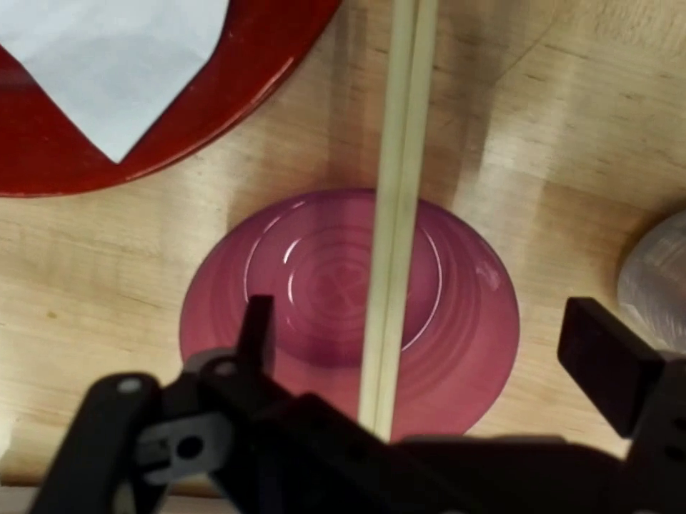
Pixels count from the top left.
The chopsticks at pixel (399, 192) and the surface at (622, 412): which of them is farther from the lens?

The chopsticks at pixel (399, 192).

Camera distance of the pink bowl at pixel (465, 356) (meters)?

0.211 m.

I want to know how far the surface at (138, 323) is from the camera. Measure in meters.

0.229 m.

What is the direct line distance between the chopsticks at pixel (399, 192) and the surface at (7, 173) (meters)?

0.131 m.

Guess how far the surface at (113, 171) is from the lens. Measure in meters.

0.173 m.

How far from the camera would you say the surface at (291, 306) is (meters)?

0.227 m.

